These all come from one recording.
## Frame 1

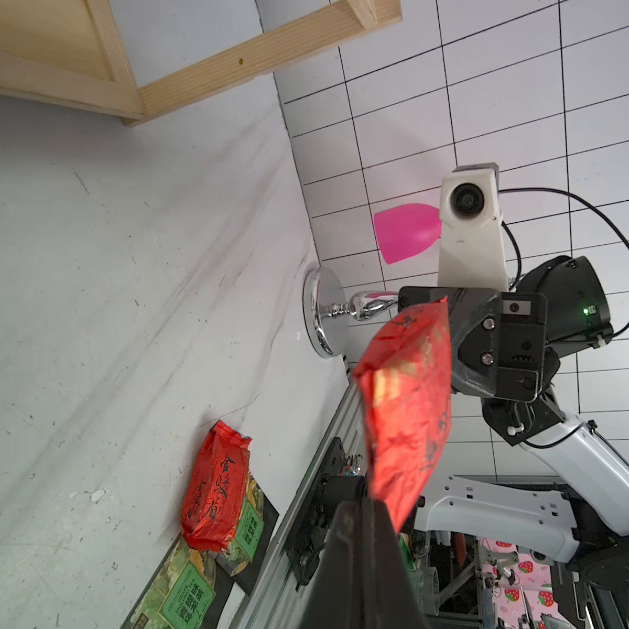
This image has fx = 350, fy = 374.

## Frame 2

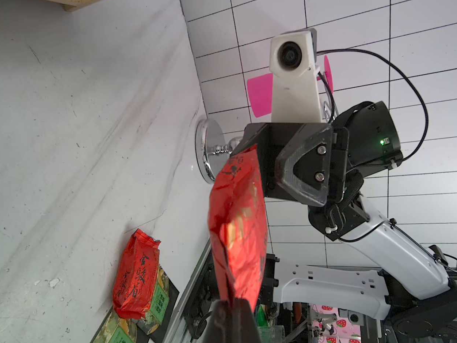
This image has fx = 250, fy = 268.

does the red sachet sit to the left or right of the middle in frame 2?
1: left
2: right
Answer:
1
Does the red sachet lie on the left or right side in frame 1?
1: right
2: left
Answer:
2
